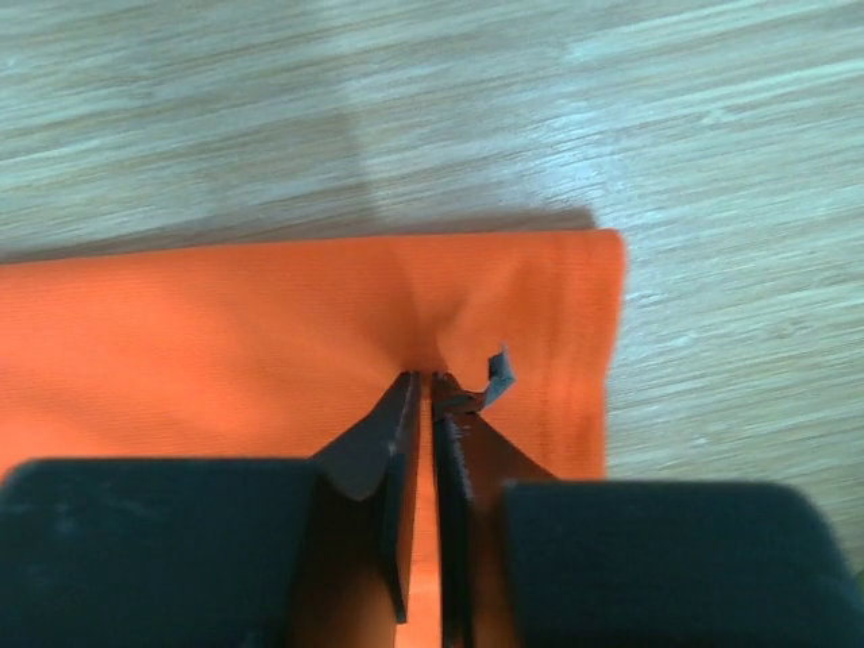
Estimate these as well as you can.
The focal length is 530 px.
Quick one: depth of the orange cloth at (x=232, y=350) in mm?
140 mm
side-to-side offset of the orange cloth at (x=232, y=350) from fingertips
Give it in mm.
51 mm left
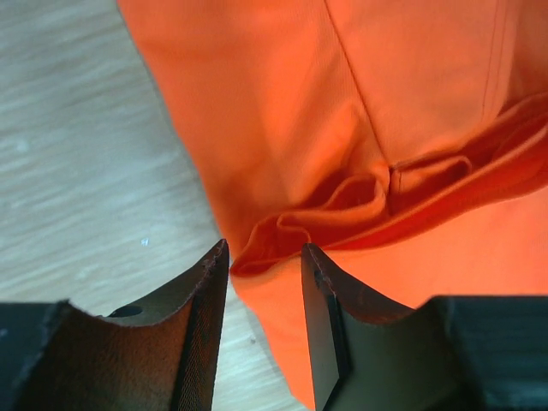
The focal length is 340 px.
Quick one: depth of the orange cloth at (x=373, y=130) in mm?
152 mm
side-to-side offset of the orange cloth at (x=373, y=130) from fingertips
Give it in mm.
49 mm right
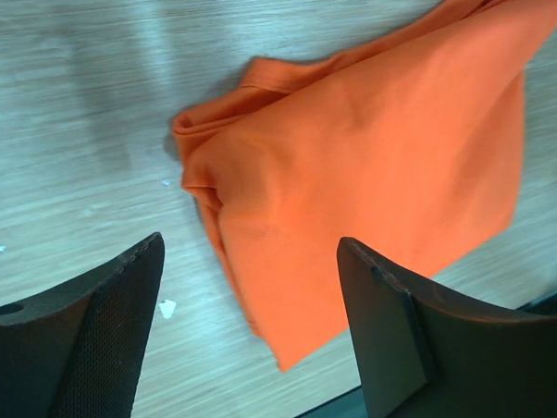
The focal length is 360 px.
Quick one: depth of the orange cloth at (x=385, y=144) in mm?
195 mm
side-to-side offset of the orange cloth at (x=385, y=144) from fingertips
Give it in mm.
70 mm right
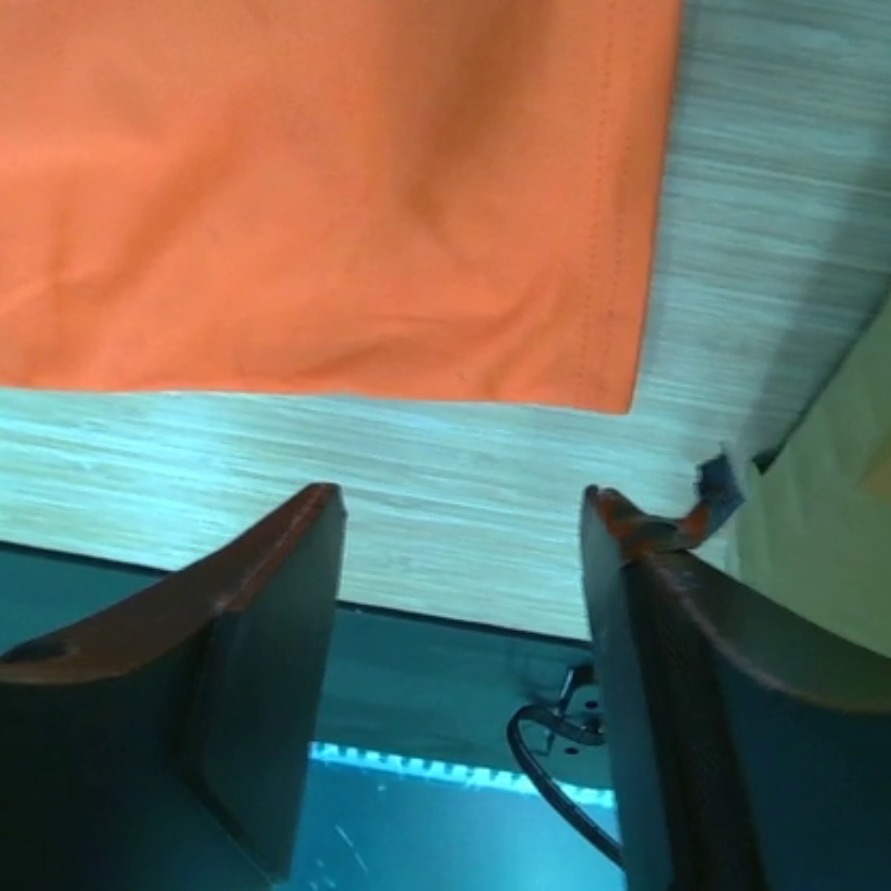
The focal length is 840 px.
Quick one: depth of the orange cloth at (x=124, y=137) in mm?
222 mm
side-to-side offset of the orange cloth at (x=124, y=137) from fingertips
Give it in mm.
91 mm left
